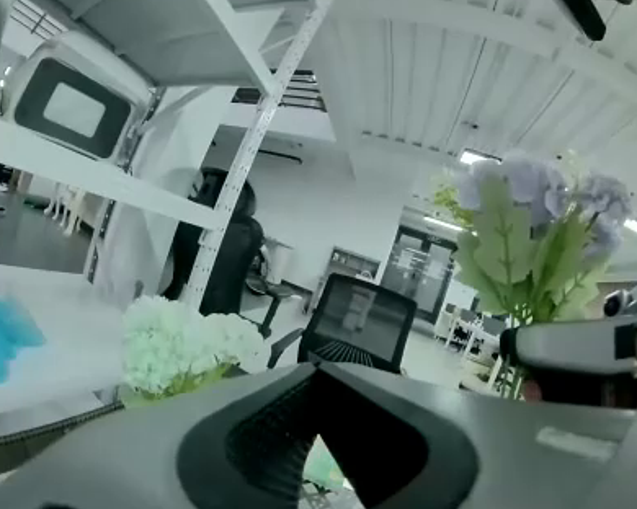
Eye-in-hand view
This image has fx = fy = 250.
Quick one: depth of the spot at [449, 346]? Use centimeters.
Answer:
441.4 cm from the camera.
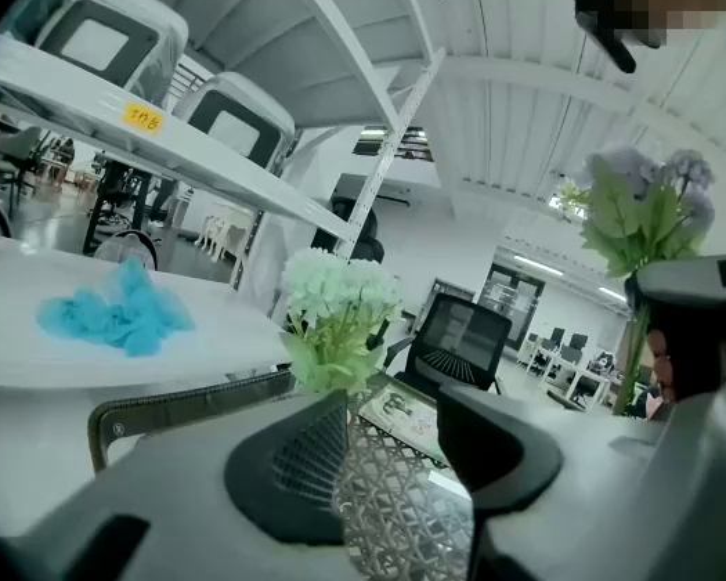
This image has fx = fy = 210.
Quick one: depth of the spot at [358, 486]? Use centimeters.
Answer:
20.6 cm from the camera.
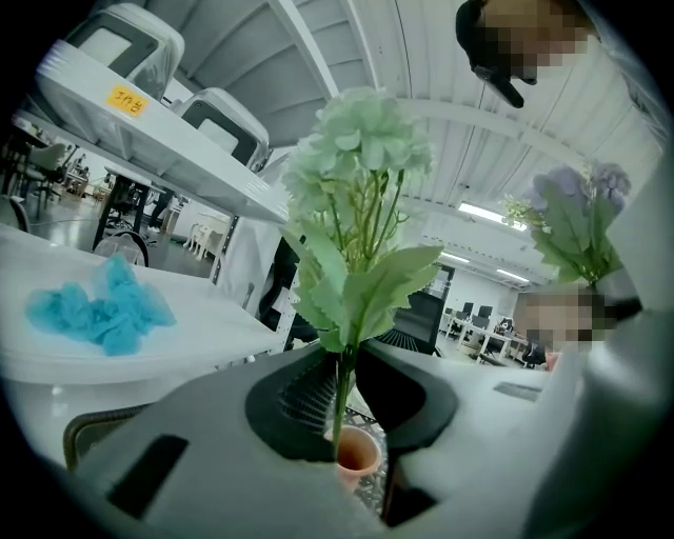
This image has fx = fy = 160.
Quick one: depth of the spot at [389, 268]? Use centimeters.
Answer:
8.7 cm from the camera.
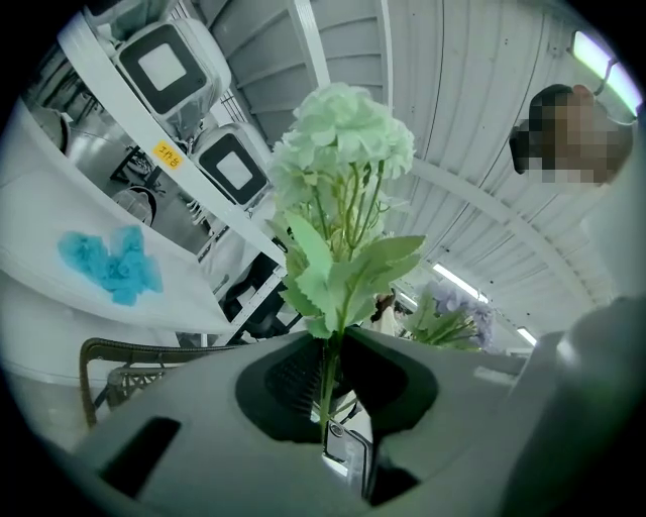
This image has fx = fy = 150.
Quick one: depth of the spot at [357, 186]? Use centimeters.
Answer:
8.9 cm from the camera.
